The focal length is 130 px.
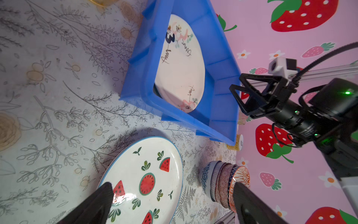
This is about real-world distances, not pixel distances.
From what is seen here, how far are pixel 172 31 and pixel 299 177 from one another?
2.710 feet

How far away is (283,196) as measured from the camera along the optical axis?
0.62 meters

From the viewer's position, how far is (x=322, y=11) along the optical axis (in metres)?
0.42

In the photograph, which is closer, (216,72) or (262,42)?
(216,72)

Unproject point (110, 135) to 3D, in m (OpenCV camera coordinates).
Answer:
(-0.106, 0.028, 0.210)

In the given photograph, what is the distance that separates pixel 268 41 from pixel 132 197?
745 mm

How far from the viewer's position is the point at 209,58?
38.7 cm

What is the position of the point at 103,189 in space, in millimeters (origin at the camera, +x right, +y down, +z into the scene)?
(-47, 44, 83)

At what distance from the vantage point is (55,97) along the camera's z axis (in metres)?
0.16

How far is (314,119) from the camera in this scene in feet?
0.88

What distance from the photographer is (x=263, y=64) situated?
686 millimetres

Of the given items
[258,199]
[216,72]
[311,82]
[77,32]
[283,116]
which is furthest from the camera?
[311,82]

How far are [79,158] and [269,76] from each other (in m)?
0.38

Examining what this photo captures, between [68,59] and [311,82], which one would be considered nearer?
[68,59]

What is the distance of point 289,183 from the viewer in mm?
621

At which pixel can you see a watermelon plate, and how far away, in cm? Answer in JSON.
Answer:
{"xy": [143, 182], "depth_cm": 25.1}

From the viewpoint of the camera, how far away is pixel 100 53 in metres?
0.20

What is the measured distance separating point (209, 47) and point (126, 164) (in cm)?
34.2
